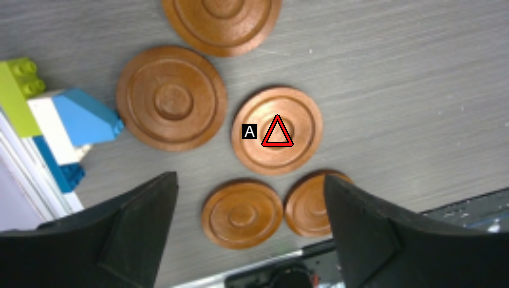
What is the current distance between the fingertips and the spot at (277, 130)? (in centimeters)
~16.3 centimeters
